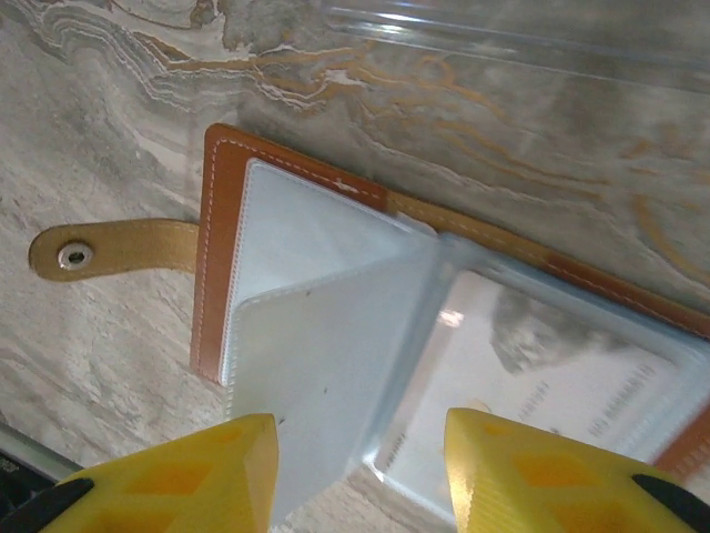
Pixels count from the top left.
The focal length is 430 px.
For a straight-on approach to the tan leather strap seen at column 146, row 243, shift the end effector 7.5 cm left and 1.4 cm up.
The forward offset of the tan leather strap seen at column 146, row 243 from the gripper's fingertips along the gripper's axis is 7.3 cm.
